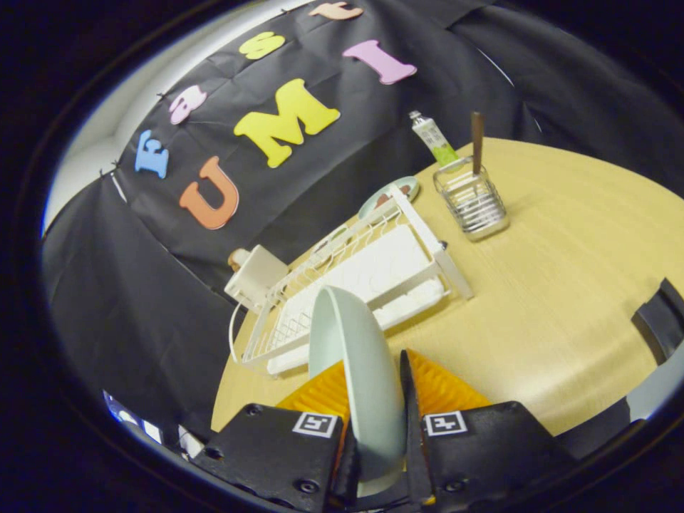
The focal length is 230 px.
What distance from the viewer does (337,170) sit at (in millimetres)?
802

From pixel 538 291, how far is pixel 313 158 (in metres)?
0.841

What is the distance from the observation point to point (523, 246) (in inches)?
7.96

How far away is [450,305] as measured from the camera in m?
0.220

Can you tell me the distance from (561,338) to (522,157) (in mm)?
479

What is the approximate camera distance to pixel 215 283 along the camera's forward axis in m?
1.085

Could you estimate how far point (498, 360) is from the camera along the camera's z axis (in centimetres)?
13.1

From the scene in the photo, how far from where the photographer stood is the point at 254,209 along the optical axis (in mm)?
922

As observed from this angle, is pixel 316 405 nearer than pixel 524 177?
Yes

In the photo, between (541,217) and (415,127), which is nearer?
(541,217)

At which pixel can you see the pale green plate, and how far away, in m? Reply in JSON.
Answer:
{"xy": [357, 357], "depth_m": 0.095}

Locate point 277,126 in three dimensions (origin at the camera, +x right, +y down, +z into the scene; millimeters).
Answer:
(-279, -569, 725)

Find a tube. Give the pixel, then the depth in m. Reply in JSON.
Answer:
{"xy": [434, 139], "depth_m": 0.443}

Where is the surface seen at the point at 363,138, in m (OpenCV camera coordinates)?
(0.057, -0.488, 0.724)

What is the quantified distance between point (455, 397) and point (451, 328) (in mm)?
135

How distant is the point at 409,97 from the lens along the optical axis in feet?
1.979

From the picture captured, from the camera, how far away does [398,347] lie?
0.732ft

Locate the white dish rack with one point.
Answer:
[379,270]

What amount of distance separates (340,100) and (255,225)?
677 millimetres

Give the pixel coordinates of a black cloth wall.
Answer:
(100, 299)

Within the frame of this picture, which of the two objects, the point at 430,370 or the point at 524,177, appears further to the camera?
the point at 524,177
